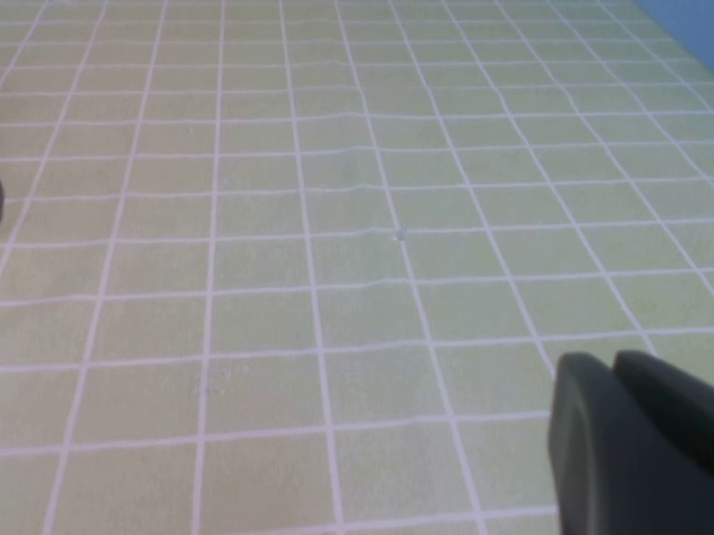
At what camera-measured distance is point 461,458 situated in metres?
0.285

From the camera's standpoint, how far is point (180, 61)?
53.0 cm

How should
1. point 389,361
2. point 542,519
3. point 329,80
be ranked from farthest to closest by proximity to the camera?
point 329,80 > point 389,361 > point 542,519

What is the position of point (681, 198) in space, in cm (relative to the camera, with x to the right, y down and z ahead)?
(21.4, -5.5, 44.7)

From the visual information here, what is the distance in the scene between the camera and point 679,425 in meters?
0.075

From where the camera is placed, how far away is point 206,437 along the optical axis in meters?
0.284

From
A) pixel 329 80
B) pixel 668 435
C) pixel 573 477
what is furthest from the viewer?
pixel 329 80

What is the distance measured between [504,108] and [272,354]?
29.8cm

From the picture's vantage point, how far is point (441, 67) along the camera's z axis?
0.556 meters

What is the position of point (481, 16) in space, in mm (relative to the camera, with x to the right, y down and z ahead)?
(119, -250, 640)

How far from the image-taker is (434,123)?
19.40 inches

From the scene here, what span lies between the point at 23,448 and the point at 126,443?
1.56 inches

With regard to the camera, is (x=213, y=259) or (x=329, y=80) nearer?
(x=213, y=259)

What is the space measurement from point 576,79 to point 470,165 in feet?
0.554

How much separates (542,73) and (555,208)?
186 millimetres

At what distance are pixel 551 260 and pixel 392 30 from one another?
12.16 inches

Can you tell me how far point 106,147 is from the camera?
43.9 centimetres

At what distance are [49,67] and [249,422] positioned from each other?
0.360 metres

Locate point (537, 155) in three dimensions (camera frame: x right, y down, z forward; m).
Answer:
(0.126, -0.088, 0.472)

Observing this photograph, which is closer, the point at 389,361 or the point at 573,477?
the point at 573,477

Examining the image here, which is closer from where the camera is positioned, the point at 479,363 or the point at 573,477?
the point at 573,477

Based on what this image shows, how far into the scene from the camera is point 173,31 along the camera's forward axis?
56.8 cm

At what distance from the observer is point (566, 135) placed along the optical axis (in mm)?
494
